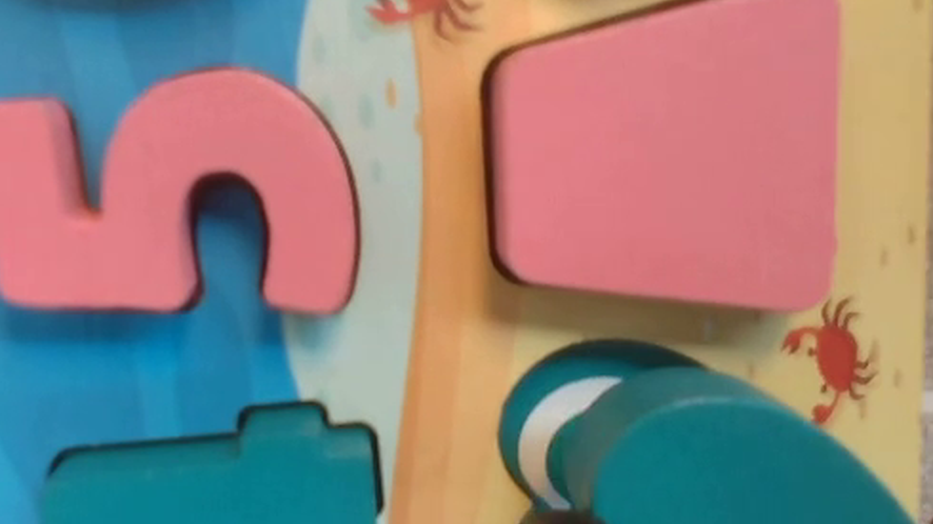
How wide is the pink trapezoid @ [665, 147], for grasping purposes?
That'd be about 3.4 cm.
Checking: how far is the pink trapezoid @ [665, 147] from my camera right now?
It's 11.6 cm away.
